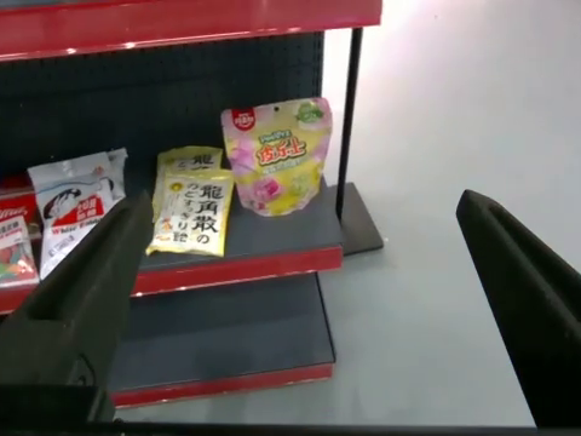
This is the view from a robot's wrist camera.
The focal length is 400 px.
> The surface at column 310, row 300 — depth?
That's 1052 millimeters.
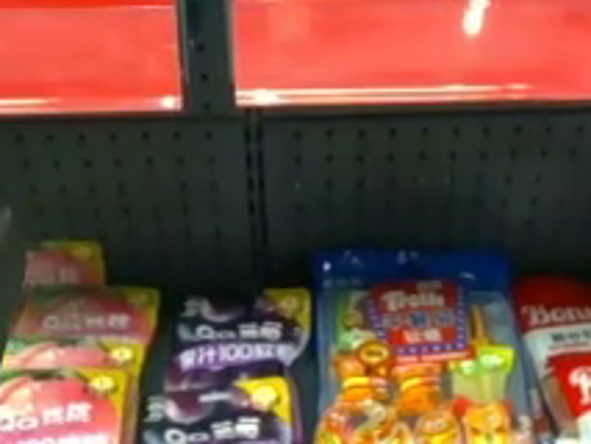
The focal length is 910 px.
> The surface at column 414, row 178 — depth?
That's 727 millimeters.
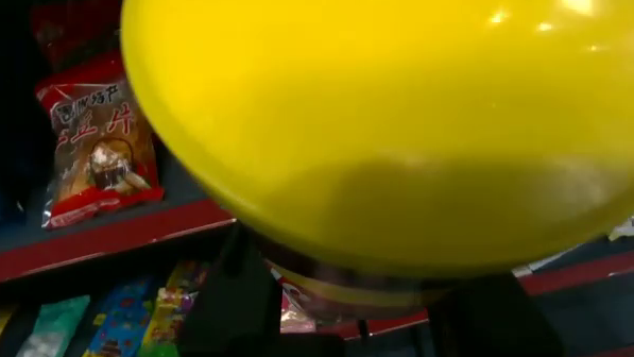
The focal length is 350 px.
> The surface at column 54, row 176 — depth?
That's 517 millimeters.
